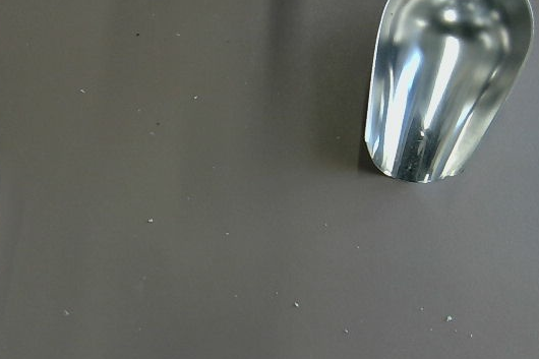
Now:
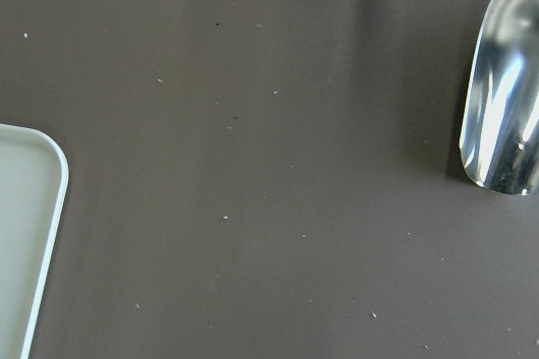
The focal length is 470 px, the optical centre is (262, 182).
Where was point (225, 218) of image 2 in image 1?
[150, 221]
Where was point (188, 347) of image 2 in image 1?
[119, 350]
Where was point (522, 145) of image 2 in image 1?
[424, 135]
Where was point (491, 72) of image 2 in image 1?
[392, 70]
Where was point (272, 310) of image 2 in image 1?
[199, 307]
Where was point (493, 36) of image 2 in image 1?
[391, 36]
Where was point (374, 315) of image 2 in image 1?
[297, 305]
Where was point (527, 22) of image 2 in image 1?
[423, 22]
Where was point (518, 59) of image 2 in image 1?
[415, 56]
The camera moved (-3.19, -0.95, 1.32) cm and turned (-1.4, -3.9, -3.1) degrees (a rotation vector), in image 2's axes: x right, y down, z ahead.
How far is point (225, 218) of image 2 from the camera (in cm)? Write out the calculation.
Same point in image 1: (150, 221)
Lens distortion: small
Corrected for the turn = (150, 221) rotated by (1.4, 3.9, 3.1) degrees = (182, 204)
Parallax in x = 182 − 225 = -43 px
Pixels from centre = 182 − 262 = -80 px
Depth = (focal length × move right − pixels from centre × move ahead) ÷ parallax = (470 × (-3.19) − (-80) × 1.32) ÷ (-43) = (-1499.3 − (-105.6)) ÷ (-43) = -1393.7 ÷ (-43) = 32.4 cm
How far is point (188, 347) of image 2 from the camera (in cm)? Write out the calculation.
Same point in image 1: (119, 350)
Lens distortion: small
Corrected for the turn = (119, 350) rotated by (1.4, 3.9, 3.1) degrees = (146, 327)
Parallax in x = 146 − 188 = -42 px
Pixels from centre = 146 − 262 = -116 px
Depth = (focal length × move right − pixels from centre × move ahead) ÷ parallax = (470 × (-3.19) − (-116) × 1.32) ÷ (-42) = (-1499.3 − (-153.12)) ÷ (-42) = -1346.18 ÷ (-42) = 32.1 cm
